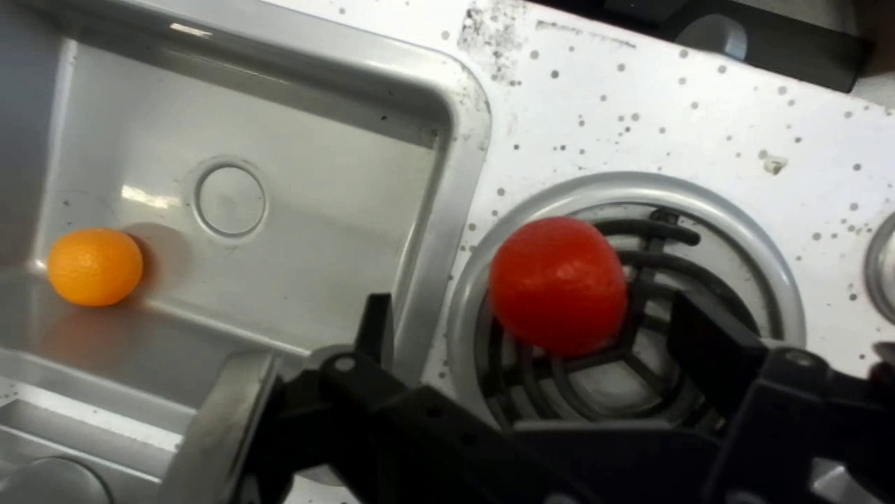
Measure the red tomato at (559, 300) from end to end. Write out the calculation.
Actual size ≈ 4.9 cm
Edges: (550, 217), (565, 355)
Apparent size = √((565 - 550)² + (355 - 217)²) = 139 px
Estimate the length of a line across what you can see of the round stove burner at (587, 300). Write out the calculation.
Actual size ≈ 13.4 cm
Edges: (452, 301), (799, 299)
Apparent size = √((799 - 452)² + (301 - 299)²) = 347 px
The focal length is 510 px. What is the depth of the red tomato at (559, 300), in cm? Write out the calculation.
Depth = focal length × actual size / apparent size = 510 × 4.9 / 139 = 18.0 cm
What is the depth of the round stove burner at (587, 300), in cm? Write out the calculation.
Depth = focal length × actual size / apparent size = 510 × 13.4 / 347 = 19.7 cm
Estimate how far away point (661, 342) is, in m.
0.203
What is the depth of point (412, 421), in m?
0.088
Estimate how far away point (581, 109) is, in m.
0.203
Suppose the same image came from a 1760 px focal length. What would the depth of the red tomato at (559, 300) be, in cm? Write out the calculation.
Depth = focal length × actual size / apparent size = 1760 × 4.9 / 139 = 62.0 cm
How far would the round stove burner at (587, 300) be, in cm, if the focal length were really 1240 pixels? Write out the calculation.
Depth = focal length × actual size / apparent size = 1240 × 13.4 / 347 = 47.9 cm
